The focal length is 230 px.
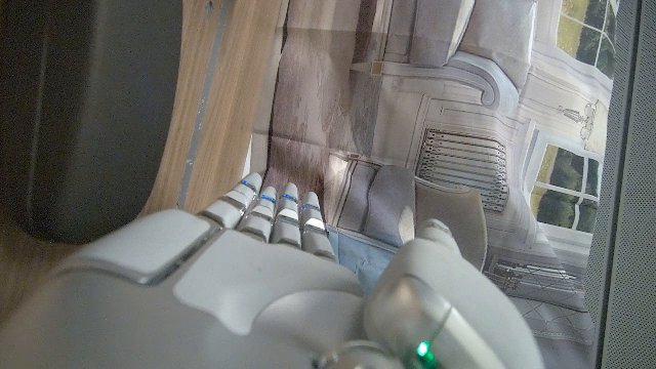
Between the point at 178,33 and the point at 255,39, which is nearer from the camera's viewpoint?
the point at 178,33

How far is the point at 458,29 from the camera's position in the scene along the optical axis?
0.472 m

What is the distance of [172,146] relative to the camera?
8.51 inches

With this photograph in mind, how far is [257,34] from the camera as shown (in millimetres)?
401

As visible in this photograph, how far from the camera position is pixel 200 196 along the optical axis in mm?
305

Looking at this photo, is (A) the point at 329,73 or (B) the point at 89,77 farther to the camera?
(A) the point at 329,73

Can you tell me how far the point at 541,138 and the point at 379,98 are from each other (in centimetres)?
38.0

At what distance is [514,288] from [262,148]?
2.126 ft

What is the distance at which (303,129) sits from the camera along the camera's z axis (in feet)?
1.747

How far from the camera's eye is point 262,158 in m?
0.526

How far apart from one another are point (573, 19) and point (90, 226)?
873 millimetres

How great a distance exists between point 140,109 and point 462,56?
56.3 centimetres

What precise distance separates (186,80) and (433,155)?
1.523 ft

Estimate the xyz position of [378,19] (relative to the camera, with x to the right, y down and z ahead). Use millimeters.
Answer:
(118, -338, 488)

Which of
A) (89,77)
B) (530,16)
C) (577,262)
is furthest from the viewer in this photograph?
(577,262)

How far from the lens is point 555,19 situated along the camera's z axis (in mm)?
505

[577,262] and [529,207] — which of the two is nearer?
[529,207]

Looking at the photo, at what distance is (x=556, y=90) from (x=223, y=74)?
0.687 m

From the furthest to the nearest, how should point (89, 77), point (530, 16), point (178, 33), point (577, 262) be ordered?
point (577, 262), point (530, 16), point (178, 33), point (89, 77)

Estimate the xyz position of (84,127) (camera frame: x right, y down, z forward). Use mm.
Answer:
(-97, -23, 92)

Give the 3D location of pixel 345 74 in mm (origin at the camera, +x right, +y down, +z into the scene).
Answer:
(51, -245, 519)

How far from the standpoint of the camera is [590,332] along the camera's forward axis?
1.718 ft

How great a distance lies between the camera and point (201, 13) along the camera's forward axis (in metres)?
0.216
